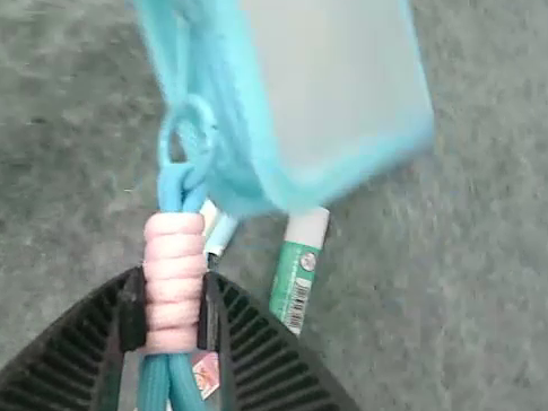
The physical width of the pink tag comes out to 1.5 centimeters.
The green marker at pixel (296, 270) lies at a distance from the pink tag at pixel (174, 243) of about 15.6 centimeters.
The maximum extent of the pink tag is roughly 3.6 centimeters.
